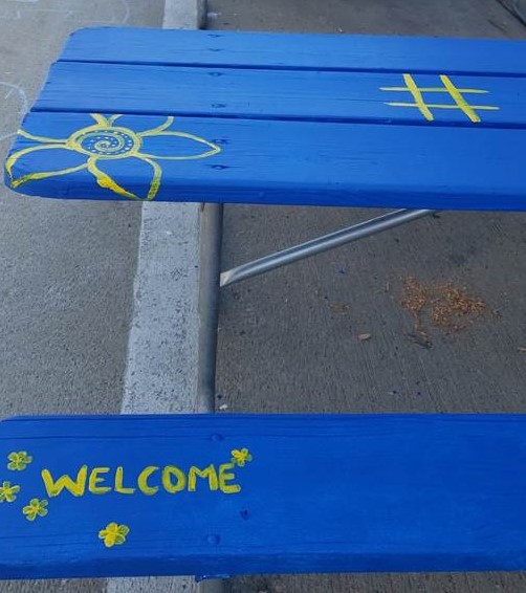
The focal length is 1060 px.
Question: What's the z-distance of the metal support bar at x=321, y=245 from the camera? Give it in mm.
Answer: ~2123mm

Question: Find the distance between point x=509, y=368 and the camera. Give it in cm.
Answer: ~227.8cm

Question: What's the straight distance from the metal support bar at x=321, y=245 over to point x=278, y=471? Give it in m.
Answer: ~0.695m

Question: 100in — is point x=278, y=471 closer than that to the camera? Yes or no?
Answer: yes

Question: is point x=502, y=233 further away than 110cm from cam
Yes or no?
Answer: yes

